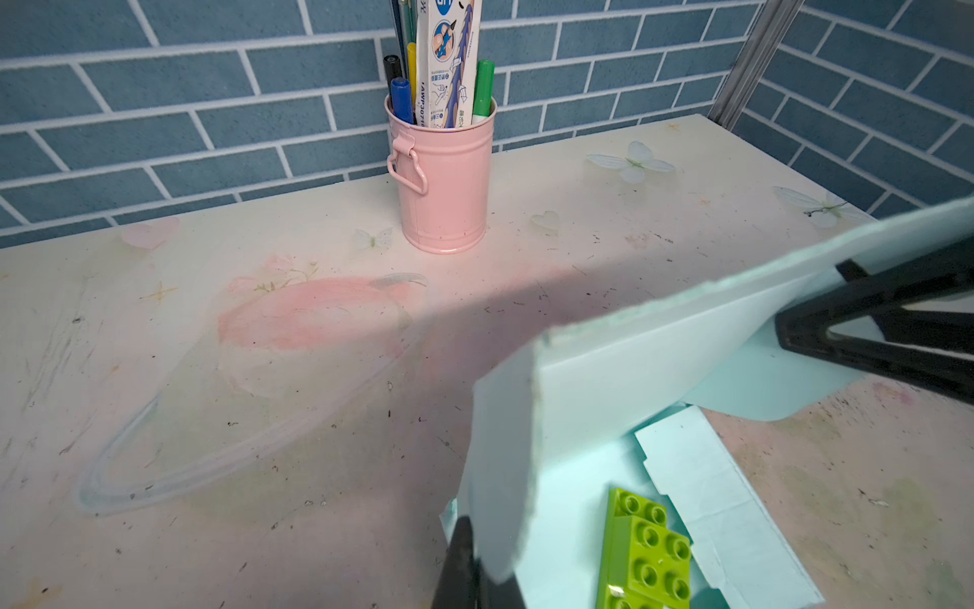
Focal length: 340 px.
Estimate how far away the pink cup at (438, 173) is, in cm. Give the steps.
True span ≈ 11.4 cm
Opposite edges: (436, 252), (440, 129)
Span in the image = √((440 − 436)² + (252 − 129)²) = 123 px
Distance from the camera = focal length × true span / span in the image = 340 × 11.4 / 123 = 31.5 cm
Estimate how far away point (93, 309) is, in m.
0.309
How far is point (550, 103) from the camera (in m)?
0.486
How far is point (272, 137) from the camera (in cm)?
38.4
